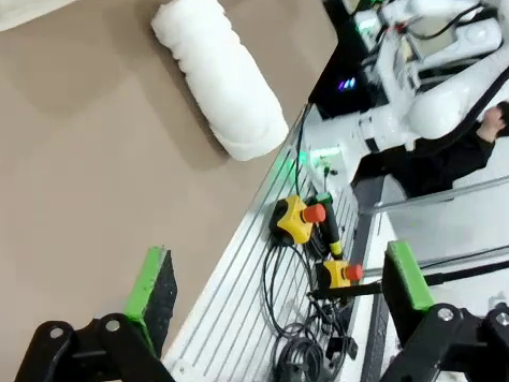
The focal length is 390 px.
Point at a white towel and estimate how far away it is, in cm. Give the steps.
Location: (218, 75)
Opposite edges: (191, 93), (252, 57)
Size in the image = √((252 - 191)² + (93 - 57)²) = 71 px
True size ≈ 8.2 cm
Depth = focal length · true size / size in the image = 390 · 8.2 / 71 = 45.0 cm
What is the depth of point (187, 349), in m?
0.526
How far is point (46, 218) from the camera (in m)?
0.267
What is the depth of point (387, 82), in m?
2.029
